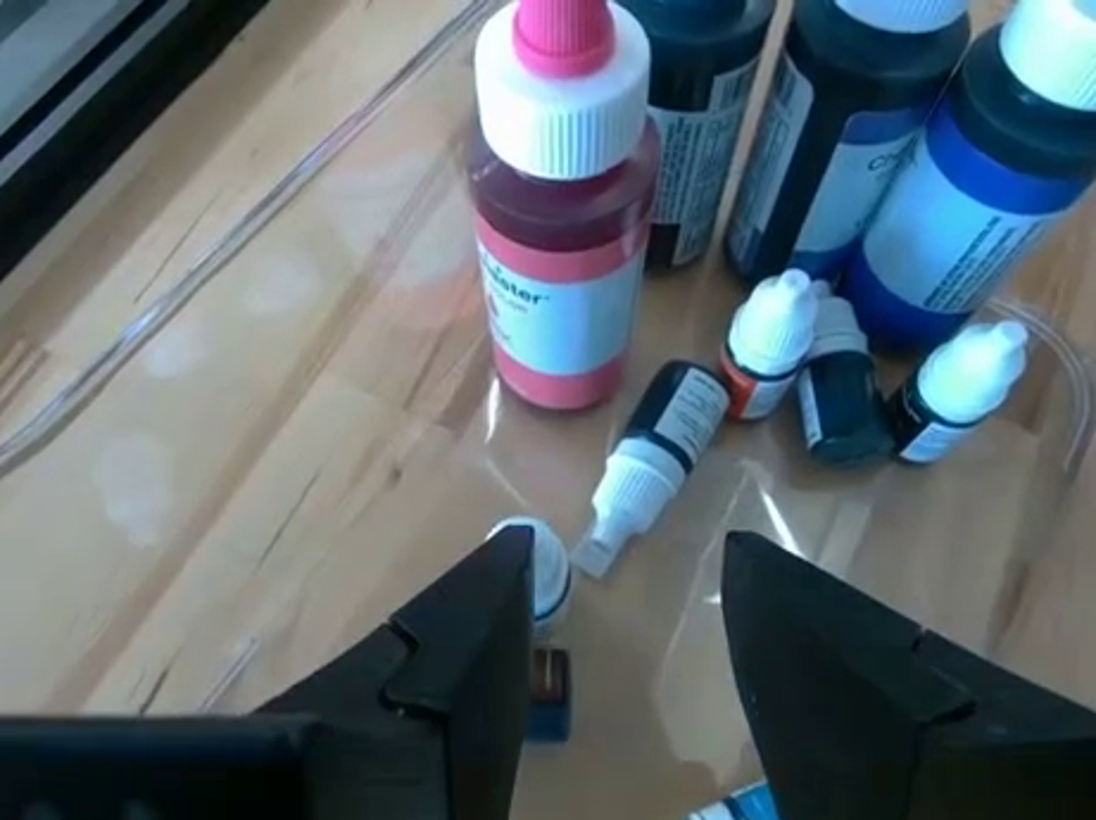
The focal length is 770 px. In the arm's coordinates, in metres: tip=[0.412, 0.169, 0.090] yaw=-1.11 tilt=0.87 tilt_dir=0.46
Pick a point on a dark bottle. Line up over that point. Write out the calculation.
Dark bottle: at (871, 48)
Spot straight below the gripper: (617, 685)
Gap right in the picture ≈ 0.044 m
Gap up in the picture ≈ 0.092 m
Picture right, in the arm's axes = (cos(yaw), sin(yaw)) = (cos(-1.11), sin(-1.11)) = (0.445, -0.896)
Picture up, in the arm's axes = (-sin(yaw), cos(yaw)) = (0.896, 0.445)
Move = gap right × picture right + gap up × picture up = 0.044 × (0.445, -0.896) + 0.092 × (0.896, 0.445) = (0.102, 0.002) m
Target = tip + move = (0.412, 0.169) + (0.102, 0.002) = (0.514, 0.171) m
Length of the move = √(0.102² + 0.002²) = 0.102 m
Already lined up (within 0.02 m)? 0.102 ≥ 0.02, so no
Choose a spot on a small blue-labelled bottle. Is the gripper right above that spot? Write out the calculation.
Small blue-labelled bottle: at (1040, 115)
Spot straight below the gripper: (617, 685)
Gap right in the picture ≈ 0.070 m
Gap up in the picture ≈ 0.075 m
Picture right, in the arm's axes = (cos(yaw), sin(yaw)) = (cos(-1.11), sin(-1.11)) = (0.445, -0.896)
Picture up, in the arm's axes = (-sin(yaw), cos(yaw)) = (0.896, 0.445)
Move = gap right × picture right + gap up × picture up = 0.070 × (0.445, -0.896) + 0.075 × (0.896, 0.445) = (0.098, -0.029) m
Target = tip + move = (0.412, 0.169) + (0.098, -0.029) = (0.510, 0.140) m
Length of the move = √(0.098² + (-0.029)²) = 0.102 m
Lined up (within 0.02 m)? 0.102 ≥ 0.02, so no
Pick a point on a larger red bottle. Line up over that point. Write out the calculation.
Larger red bottle: at (564, 141)
Spot straight below the gripper: (617, 685)
Gap right in the picture ≈ -0.012 m
Gap up in the picture ≈ 0.059 m
Picture right, in the arm's axes = (cos(yaw), sin(yaw)) = (cos(-1.11), sin(-1.11)) = (0.445, -0.896)
Picture up, in the arm's axes = (-sin(yaw), cos(yaw)) = (0.896, 0.445)
Move = gap right × picture right + gap up × picture up = -0.012 × (0.445, -0.896) + 0.059 × (0.896, 0.445) = (0.048, 0.037) m
Target = tip + move = (0.412, 0.169) + (0.048, 0.037) = (0.460, 0.206) m
Length of the move = √(0.048² + 0.037²) = 0.061 m
Already lined up (within 0.02 m)? 0.061 ≥ 0.02, so no
